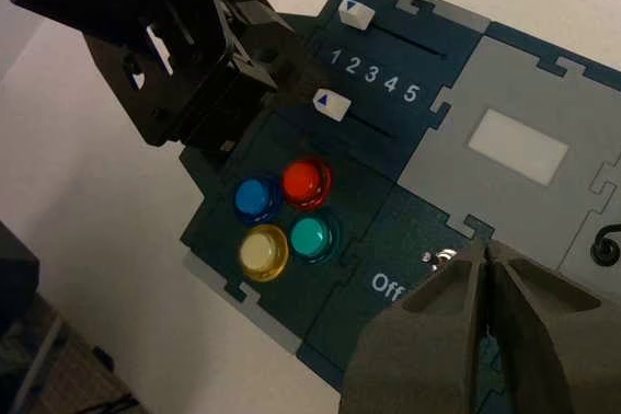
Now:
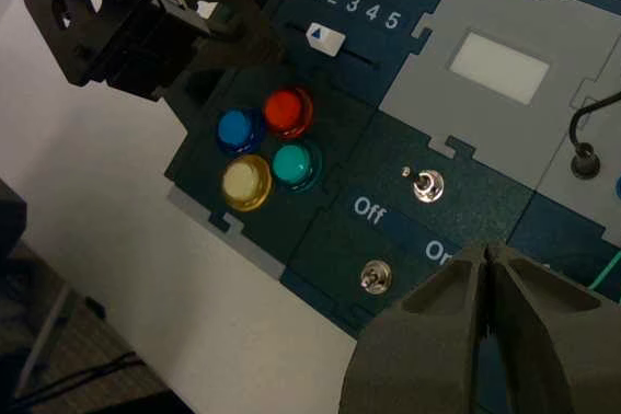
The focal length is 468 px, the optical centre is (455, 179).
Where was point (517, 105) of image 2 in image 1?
[536, 186]
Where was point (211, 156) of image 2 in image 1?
[229, 223]
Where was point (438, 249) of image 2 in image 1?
hidden
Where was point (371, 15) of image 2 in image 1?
[390, 87]
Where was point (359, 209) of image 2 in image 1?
[377, 286]
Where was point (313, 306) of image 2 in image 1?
[330, 383]
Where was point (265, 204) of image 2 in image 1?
[282, 275]
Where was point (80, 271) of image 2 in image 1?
[88, 319]
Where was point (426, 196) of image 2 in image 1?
hidden
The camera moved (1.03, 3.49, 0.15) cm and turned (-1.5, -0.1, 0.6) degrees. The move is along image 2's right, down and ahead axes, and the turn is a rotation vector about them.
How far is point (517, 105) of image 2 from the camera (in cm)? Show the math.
In image 1: (536, 186)
Lens distortion: small
Without the rotation = (536, 186) rotated by (1.5, 0.1, -0.6) degrees = (537, 173)
Parallax in y = 173 - 105 = 68 px
Pixels from centre = 173 - 179 = -6 px
Depth = (focal length * move down - pixels from centre * move ahead) / parallax = (468 * 3.49 - (-6) * 0.15) / 68 = (1633.32 - (-0.9)) / 68 = 1634.22 / 68 = 24.0 cm
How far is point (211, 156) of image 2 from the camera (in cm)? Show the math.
In image 1: (229, 223)
Lens distortion: small
Without the rotation = (229, 223) rotated by (1.5, 0.1, -0.6) degrees = (231, 213)
Parallax in y = 213 - 156 = 57 px
Pixels from centre = 213 - 179 = 34 px
Depth = (focal length * move down - pixels from centre * move ahead) / parallax = (468 * 3.49 - 34 * 0.15) / 57 = (1633.32 - 5.1) / 57 = 1628.22 / 57 = 28.6 cm
